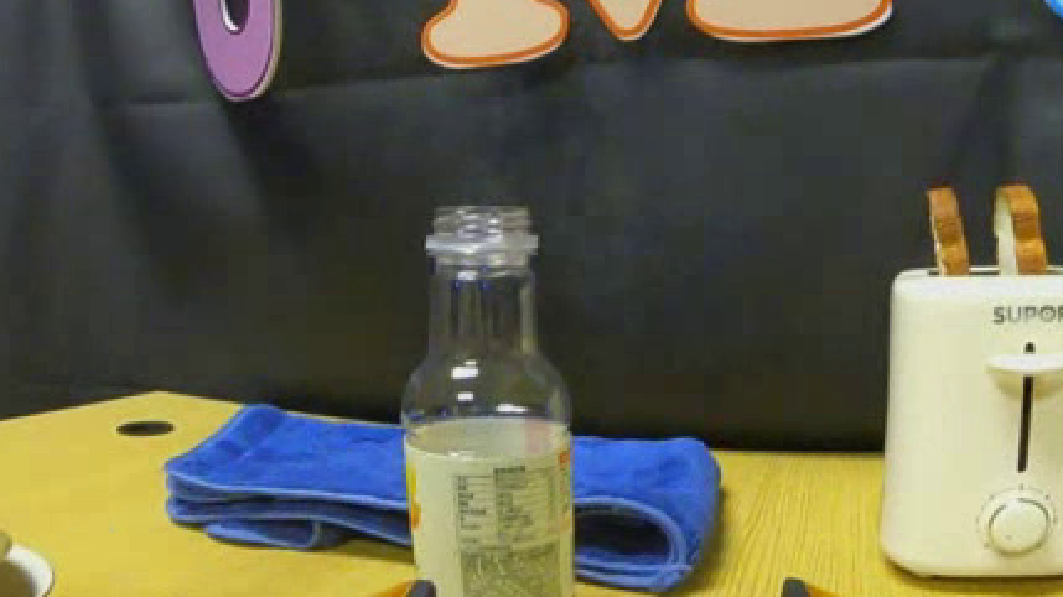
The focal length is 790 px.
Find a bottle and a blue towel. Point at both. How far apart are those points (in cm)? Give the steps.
Bottle: at (486, 392), depth: about 25.9 cm
Blue towel: at (288, 479), depth: about 39.3 cm
Difference across the image: about 16.7 cm
Depth difference = 39.3 - 25.9 = 13.4 cm
Distance = sqrt(difference across the image^2 + depth difference^2) = sqrt(16.7^2 + 13.4^2) = 21.4 cm
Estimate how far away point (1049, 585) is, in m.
0.310
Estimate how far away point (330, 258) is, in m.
0.687
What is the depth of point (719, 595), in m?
0.349
